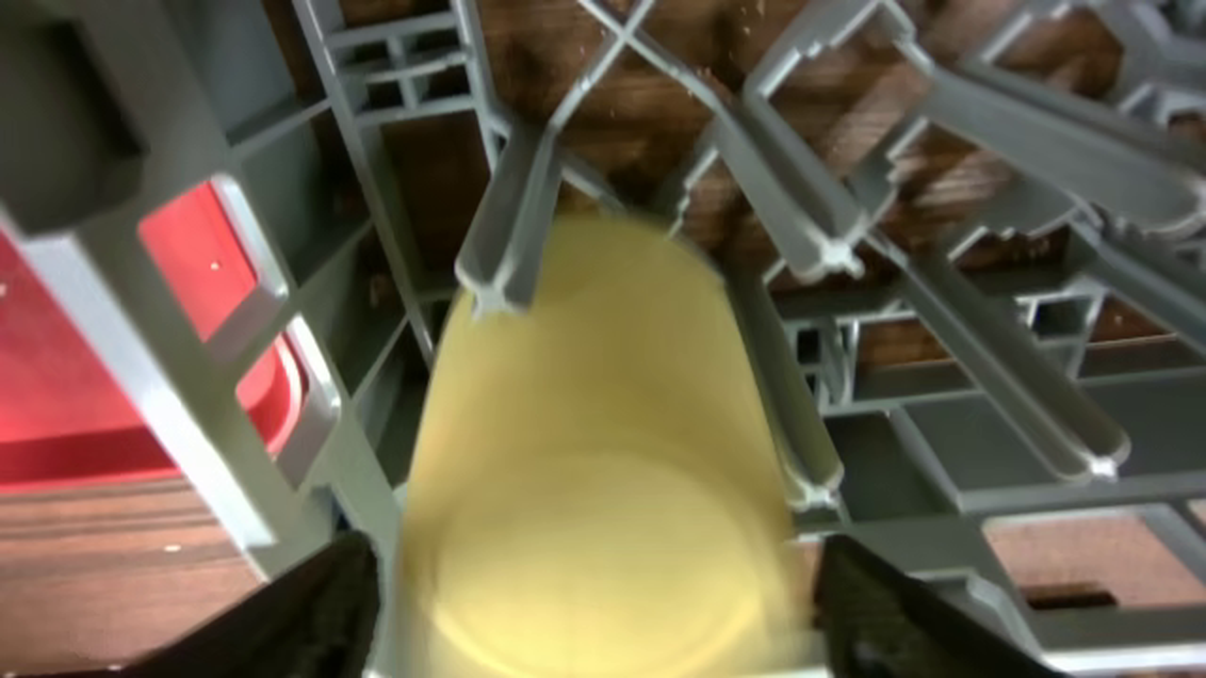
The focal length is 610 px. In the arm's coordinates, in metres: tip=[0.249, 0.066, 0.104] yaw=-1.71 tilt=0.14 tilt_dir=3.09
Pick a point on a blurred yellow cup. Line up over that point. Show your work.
Blurred yellow cup: at (585, 471)
Spot straight below the gripper: (594, 253)
Offset right in the image ≈ -0.001 m
Offset up in the image ≈ 0.024 m, after correcting for the viewing angle (in raw pixels, the point is below the landing spot)
Image right, in the arm's axes = (cos(yaw), sin(yaw)) = (cos(-1.71), sin(-1.71)) = (-0.139, -0.990)
Image up, in the arm's axes = (-sin(yaw), cos(yaw)) = (0.990, -0.139)
Move = offset right * image right + offset up * image up = -0.001 * (-0.139, -0.990) + 0.024 * (0.990, -0.139) = (0.024, -0.002) m
Target = tip + move = (0.249, 0.066) + (0.024, -0.002) = (0.273, 0.064) m
Distance to move = sqrt(0.024^2 + (-0.002)^2) = 0.024 m
Lined up before moving (within 0.02 m)? 0.024 >= 0.02, so no
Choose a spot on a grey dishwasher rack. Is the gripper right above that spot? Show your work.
Grey dishwasher rack: at (980, 132)
Spot straight below the gripper: (594, 253)
Offset right in the image ≈ 0.083 m
Offset up in the image ≈ 0.048 m
Image right, in the arm's axes = (cos(yaw), sin(yaw)) = (cos(-1.71), sin(-1.71)) = (-0.139, -0.990)
Image up, in the arm's axes = (-sin(yaw), cos(yaw)) = (0.990, -0.139)
Move = offset right * image right + offset up * image up = 0.083 * (-0.139, -0.990) + 0.048 * (0.990, -0.139) = (0.036, -0.089) m
Target = tip + move = (0.249, 0.066) + (0.036, -0.089) = (0.285, -0.023) m
Distance to move = sqrt(0.036^2 + (-0.089)^2) = 0.096 m
Lined up (within 0.02 m)? 0.096 >= 0.02, so no
